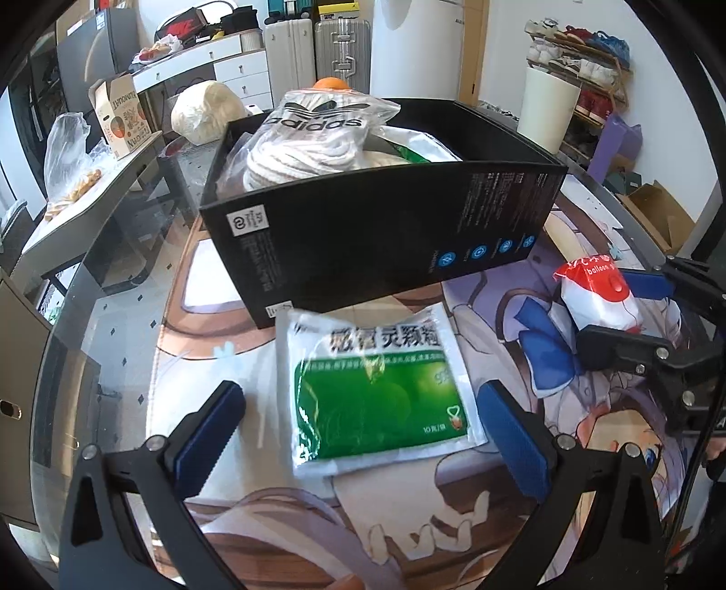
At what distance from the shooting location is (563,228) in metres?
0.193

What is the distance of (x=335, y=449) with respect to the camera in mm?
90

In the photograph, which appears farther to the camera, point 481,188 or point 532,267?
point 532,267

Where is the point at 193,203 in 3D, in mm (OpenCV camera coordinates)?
(-159, -93, 217)

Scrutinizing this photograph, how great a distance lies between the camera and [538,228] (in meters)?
0.142

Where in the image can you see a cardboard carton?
(120, 115)

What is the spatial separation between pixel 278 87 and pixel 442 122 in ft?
5.803

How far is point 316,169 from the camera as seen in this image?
3.75 inches

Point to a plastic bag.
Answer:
(68,150)

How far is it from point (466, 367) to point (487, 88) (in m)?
2.739

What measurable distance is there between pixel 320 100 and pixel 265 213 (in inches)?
3.63

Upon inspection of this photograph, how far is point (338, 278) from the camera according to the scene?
123mm

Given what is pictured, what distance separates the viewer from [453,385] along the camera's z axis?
11.2 cm

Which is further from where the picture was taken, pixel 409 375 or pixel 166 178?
pixel 166 178

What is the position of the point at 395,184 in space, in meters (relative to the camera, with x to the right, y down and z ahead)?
(0.012, -0.042, 0.094)

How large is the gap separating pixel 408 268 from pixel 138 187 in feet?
1.242

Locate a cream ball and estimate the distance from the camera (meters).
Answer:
(207, 111), 0.276 meters

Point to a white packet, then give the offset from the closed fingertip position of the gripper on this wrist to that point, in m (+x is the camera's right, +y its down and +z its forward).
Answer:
(421, 145), offset (0.035, -0.125, 0.009)

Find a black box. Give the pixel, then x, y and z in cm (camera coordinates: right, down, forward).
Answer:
(386, 236), at (1.0, -2.7, 11.3)

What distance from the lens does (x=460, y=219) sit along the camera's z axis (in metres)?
0.117

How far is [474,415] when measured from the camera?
10.8 centimetres

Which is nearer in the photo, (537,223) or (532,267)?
(537,223)
